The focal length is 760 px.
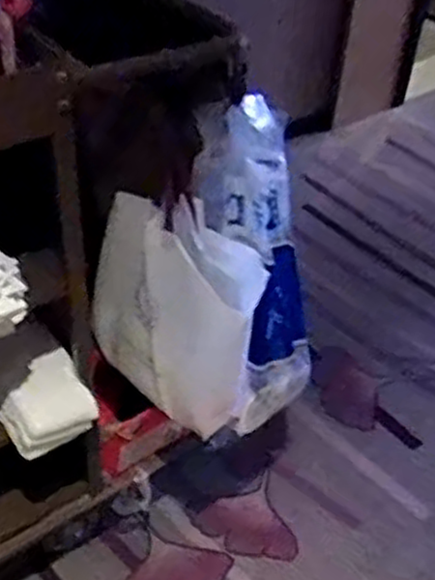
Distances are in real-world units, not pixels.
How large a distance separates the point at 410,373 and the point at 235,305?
1.09m

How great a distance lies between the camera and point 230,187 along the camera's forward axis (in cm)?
122.5

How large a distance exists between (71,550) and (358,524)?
65.0 centimetres

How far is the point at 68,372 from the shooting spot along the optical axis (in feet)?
4.04

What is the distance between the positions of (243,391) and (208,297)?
0.765 ft

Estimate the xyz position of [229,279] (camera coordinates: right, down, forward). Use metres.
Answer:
(0.017, -0.012, 1.152)

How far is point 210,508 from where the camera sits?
169.6cm

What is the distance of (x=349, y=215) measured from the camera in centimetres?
264.1

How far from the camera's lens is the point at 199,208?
121.0 centimetres

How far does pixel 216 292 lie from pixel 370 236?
1528 mm

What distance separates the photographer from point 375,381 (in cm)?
206.9

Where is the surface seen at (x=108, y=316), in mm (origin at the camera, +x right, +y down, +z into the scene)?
(-191, 49, 1330)

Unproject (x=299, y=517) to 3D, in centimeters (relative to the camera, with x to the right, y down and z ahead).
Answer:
(18.7, 52.1, 169.2)

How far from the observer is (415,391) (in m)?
2.06

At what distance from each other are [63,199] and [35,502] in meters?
0.65

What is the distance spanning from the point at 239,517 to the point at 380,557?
32.2 cm

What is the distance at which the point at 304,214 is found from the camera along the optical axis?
2.54m

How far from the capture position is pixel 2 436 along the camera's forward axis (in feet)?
4.16
